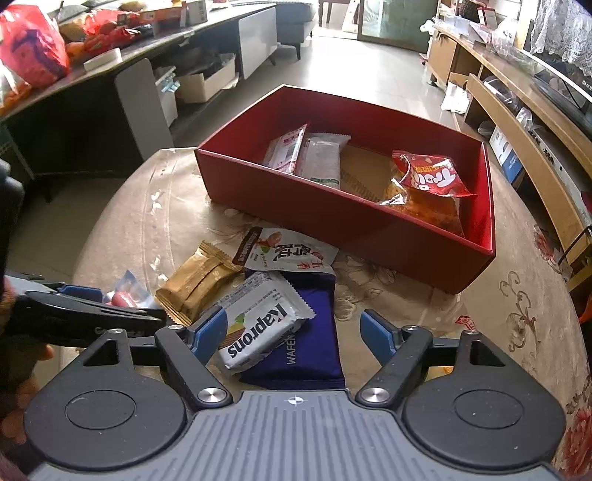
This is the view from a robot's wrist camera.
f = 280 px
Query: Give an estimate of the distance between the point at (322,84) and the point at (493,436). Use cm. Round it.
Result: 136 cm
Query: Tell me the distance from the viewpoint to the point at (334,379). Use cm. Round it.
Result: 18 cm
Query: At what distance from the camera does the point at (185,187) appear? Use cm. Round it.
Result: 30 cm
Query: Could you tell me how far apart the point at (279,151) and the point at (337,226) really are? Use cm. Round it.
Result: 13 cm
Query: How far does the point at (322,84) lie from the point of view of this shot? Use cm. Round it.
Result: 113 cm
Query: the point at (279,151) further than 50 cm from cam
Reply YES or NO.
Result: NO
